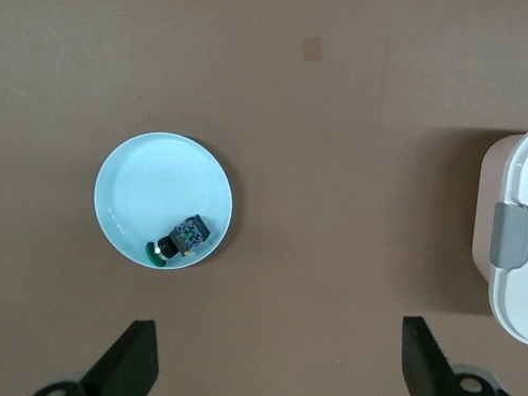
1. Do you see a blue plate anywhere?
Yes
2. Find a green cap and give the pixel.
(182, 238)
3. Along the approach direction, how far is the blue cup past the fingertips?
Blue cup not found
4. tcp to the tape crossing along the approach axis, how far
Not in this picture
